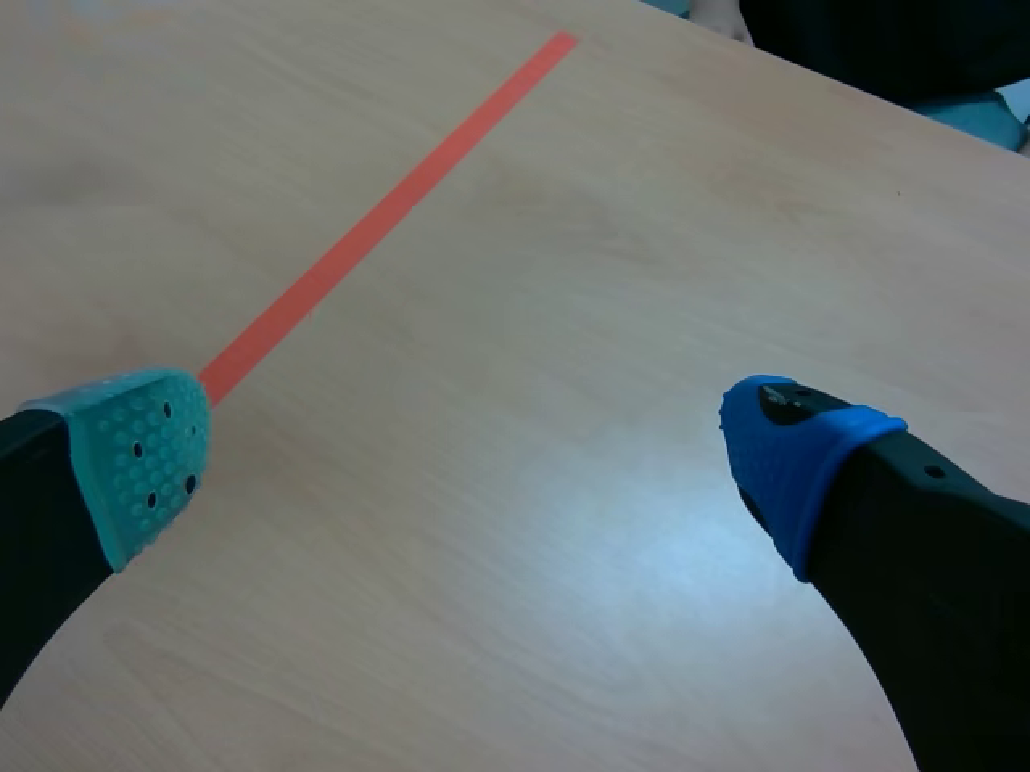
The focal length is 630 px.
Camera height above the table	29.6 cm
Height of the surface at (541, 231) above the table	0.0 cm
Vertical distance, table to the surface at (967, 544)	23.8 cm
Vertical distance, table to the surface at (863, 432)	22.8 cm
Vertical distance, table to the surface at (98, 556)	19.6 cm
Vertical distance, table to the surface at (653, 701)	0.0 cm
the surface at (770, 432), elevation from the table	21.4 cm
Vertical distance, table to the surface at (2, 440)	21.7 cm
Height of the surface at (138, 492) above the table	19.6 cm
